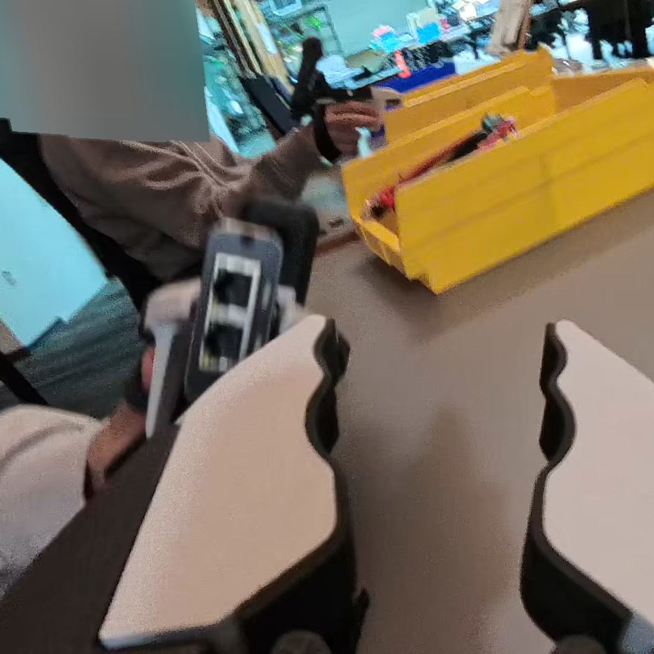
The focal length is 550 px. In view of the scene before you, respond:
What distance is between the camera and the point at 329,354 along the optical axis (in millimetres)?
125

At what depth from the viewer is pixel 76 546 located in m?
0.079

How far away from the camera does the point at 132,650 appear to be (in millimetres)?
65

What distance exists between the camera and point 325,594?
0.072 meters

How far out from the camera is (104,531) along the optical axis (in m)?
0.080

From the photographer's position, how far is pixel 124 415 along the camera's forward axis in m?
0.287
